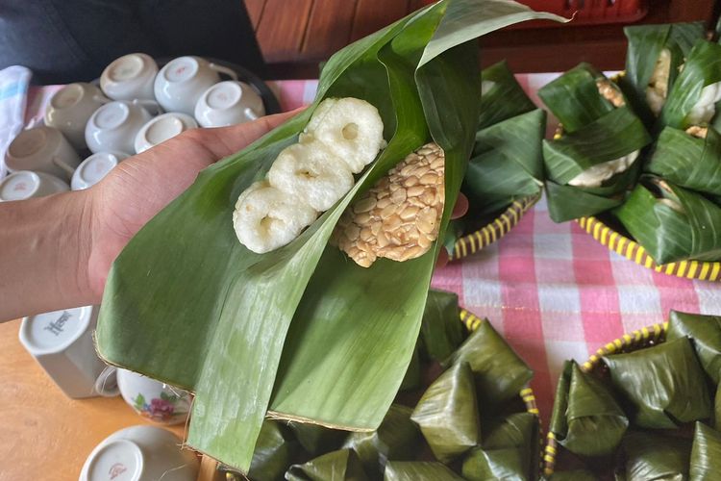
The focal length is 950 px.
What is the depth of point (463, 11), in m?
0.57
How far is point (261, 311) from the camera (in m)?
0.61
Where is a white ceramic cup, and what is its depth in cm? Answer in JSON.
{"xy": [68, 350], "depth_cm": 78.6}
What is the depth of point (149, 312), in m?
0.61
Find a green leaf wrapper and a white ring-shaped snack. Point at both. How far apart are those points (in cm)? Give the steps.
Green leaf wrapper: at (661, 384), depth ≈ 69.2 cm
White ring-shaped snack: at (311, 174), depth ≈ 63.9 cm
Gap in the image plane ≈ 29.2 cm
Depth gap = 69.2 − 63.9 = 5.3 cm
Distance = √(gap in the image plane² + depth gap²) = √(29.2² + 5.3²) = 29.7 cm
